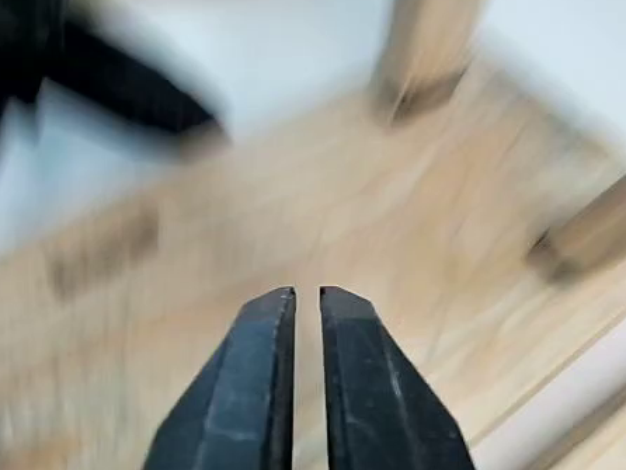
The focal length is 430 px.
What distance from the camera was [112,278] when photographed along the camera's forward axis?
16.5cm

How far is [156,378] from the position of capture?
0.474ft

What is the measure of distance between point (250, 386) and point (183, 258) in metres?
0.118

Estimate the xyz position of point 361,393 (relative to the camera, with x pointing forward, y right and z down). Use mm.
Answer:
(61, 7, 23)

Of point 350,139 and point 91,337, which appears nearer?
point 91,337

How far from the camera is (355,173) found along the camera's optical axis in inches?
7.88

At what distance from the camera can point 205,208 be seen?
185 mm

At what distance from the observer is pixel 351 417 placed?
0.190 ft

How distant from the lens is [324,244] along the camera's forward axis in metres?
0.179

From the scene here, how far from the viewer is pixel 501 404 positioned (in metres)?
0.139

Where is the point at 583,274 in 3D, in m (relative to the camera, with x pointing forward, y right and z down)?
(0.167, 0.104, 0.016)

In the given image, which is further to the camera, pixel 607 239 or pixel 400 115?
pixel 400 115

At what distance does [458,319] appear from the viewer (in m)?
0.158

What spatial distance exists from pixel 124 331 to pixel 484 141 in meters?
0.179

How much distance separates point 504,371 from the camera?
5.75 inches

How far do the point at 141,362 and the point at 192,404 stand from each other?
10.0 cm

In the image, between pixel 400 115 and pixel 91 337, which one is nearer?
pixel 91 337

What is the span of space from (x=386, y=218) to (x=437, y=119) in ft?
0.209

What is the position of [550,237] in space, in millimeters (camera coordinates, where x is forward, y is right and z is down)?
(174, 95, 2)

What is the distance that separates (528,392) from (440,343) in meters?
0.032
